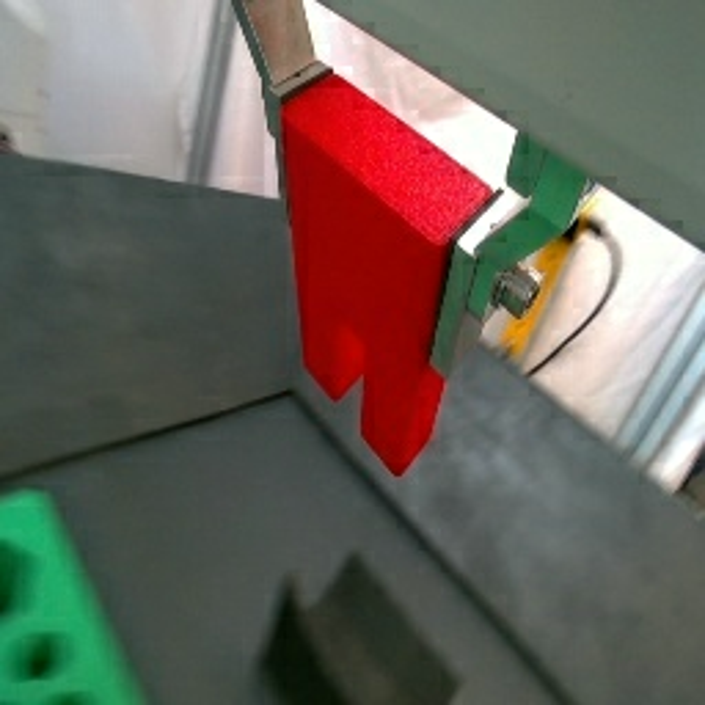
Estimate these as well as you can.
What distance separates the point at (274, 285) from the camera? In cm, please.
58.4 cm.
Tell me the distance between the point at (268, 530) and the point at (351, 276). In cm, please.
33.1 cm.
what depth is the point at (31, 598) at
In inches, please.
9.7 in.
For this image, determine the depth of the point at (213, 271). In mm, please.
513 mm.
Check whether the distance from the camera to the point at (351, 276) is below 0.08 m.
No.
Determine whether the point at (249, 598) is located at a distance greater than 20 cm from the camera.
Yes.
